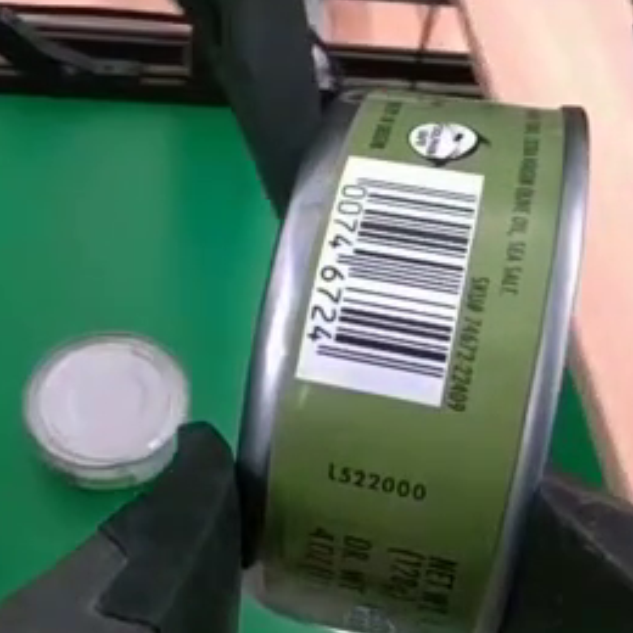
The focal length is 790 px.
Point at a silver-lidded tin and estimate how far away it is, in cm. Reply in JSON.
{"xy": [424, 273], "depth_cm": 8.9}
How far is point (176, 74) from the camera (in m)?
0.632
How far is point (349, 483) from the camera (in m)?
0.089
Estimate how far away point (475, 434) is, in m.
0.086
